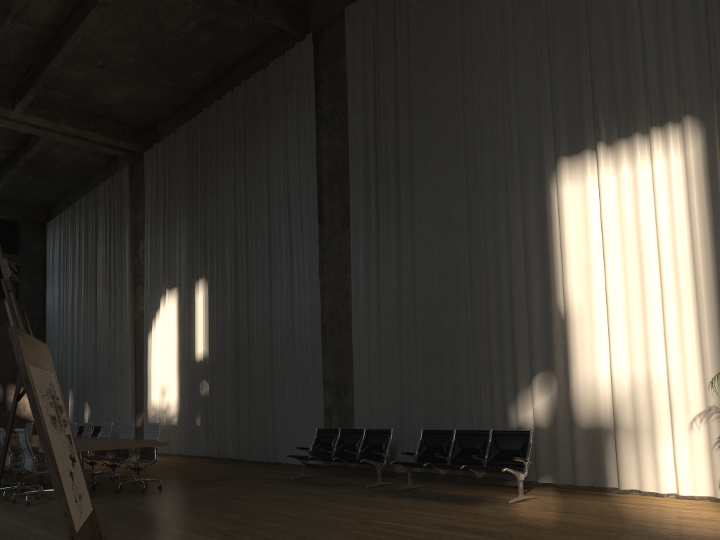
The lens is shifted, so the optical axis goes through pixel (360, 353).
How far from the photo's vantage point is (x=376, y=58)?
1095 centimetres

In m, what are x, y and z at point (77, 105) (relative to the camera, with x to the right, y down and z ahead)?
(-7.49, -6.60, 16.40)

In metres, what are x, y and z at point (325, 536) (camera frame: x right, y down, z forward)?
(-0.32, 1.70, 5.76)

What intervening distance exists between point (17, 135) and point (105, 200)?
2.94 meters

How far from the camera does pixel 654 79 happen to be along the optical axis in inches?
294

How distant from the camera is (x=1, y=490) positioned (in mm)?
10025

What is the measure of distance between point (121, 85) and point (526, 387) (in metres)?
13.0

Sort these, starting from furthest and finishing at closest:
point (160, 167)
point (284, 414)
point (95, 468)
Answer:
point (160, 167), point (95, 468), point (284, 414)

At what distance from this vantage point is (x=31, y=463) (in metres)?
8.41

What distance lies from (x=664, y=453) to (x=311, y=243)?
24.6 ft

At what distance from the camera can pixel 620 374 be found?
300 inches

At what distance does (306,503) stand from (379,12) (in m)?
8.65

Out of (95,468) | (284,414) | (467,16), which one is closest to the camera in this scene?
(467,16)

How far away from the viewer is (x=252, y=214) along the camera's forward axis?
13.7m

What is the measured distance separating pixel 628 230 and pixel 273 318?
7505mm

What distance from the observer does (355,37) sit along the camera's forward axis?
37.5 feet

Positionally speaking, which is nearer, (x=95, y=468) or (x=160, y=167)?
(x=95, y=468)

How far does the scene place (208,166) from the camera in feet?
49.8

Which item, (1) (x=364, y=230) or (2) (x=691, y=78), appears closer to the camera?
(2) (x=691, y=78)

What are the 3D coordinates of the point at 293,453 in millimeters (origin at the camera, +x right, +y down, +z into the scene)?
(-1327, 1989, 12340)

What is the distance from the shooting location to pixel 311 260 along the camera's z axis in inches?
479

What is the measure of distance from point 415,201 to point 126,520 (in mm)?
6551

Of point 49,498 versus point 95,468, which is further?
point 95,468
